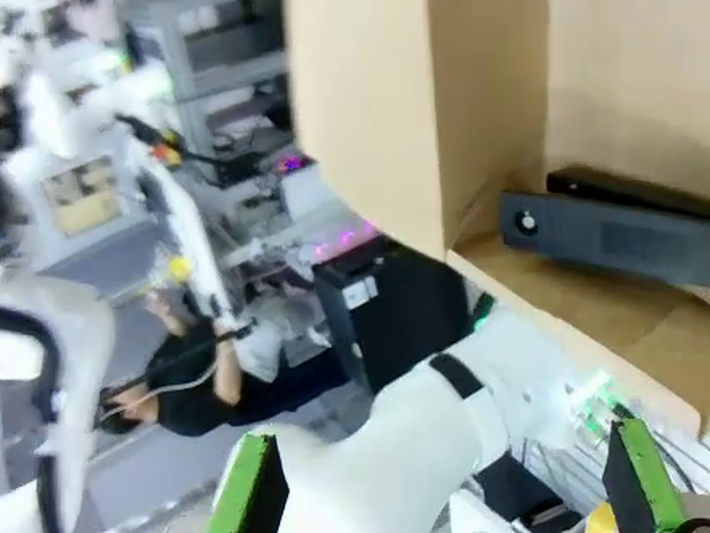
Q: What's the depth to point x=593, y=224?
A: 27.8 centimetres
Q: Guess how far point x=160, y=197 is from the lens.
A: 230.7 centimetres
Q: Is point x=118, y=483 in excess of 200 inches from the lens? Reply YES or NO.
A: NO
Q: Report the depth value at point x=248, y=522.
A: 11.2 centimetres
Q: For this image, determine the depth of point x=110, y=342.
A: 52.1 centimetres
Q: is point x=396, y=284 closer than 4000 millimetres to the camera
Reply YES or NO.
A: YES
